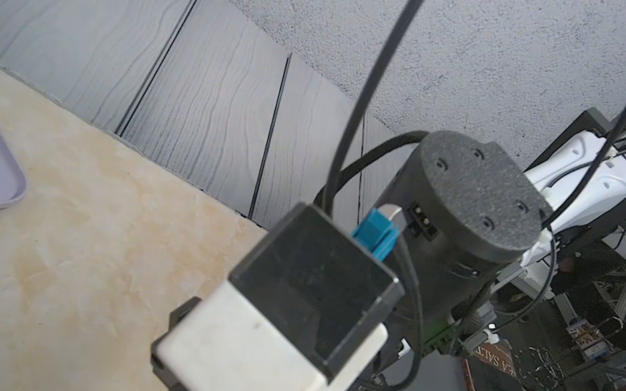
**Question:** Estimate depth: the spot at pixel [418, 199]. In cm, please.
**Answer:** 15.7

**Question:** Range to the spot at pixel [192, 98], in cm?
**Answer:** 61.9

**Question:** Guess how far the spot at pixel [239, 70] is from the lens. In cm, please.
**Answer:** 61.2

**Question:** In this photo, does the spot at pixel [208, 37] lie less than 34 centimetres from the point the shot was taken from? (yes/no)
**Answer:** no

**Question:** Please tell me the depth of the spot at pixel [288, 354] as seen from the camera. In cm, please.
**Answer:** 7.9

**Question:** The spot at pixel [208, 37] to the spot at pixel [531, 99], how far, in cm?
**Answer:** 49.1

